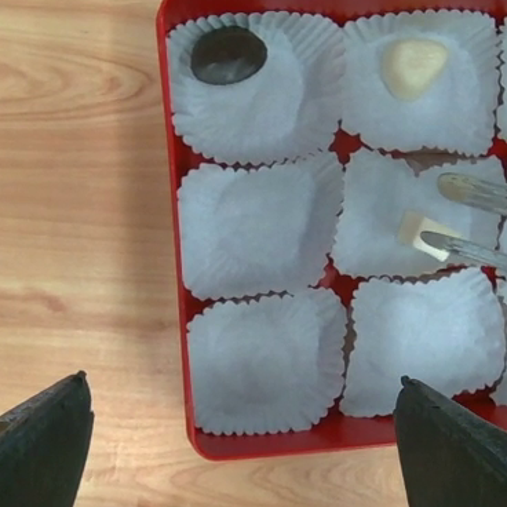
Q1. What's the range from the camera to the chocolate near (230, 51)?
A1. I'd say 28.0 centimetres.

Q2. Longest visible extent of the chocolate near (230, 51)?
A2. I'd put the chocolate near (230, 51) at 3.6 centimetres.

